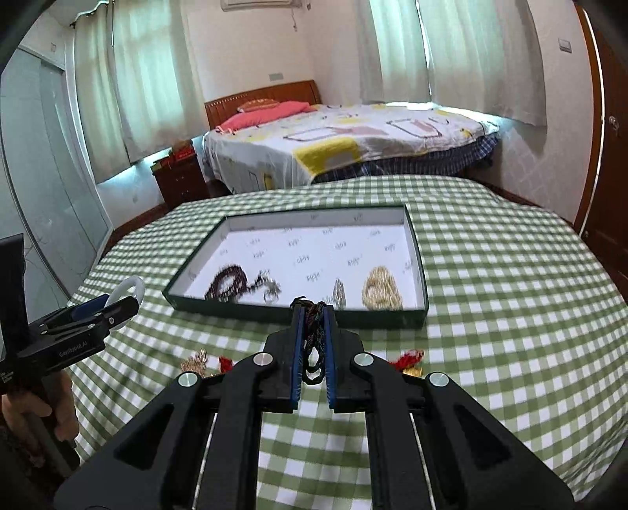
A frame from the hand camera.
Along the camera's viewing axis, the surface at (289, 448) is six inches out.
The surface at (216, 70) sits seventy-four inches from the camera.
Between the surface at (362, 92) and the surface at (132, 173), the distance is ninety-six inches.
From the surface at (340, 270) to the surface at (216, 70) it is one hundred nine inches.
The surface at (362, 92) lies at roughly seventy-four inches from the camera.
